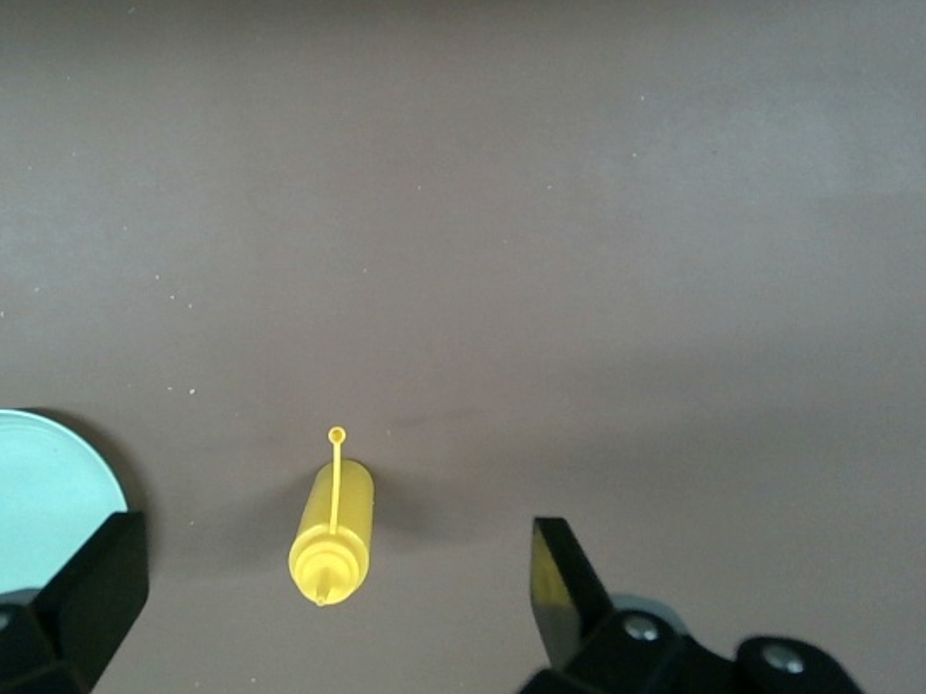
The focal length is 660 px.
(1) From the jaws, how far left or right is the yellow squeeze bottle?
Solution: Left: 2.1 cm.
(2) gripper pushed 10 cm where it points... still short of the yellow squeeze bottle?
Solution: Yes.
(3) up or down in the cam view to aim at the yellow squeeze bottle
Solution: Down.
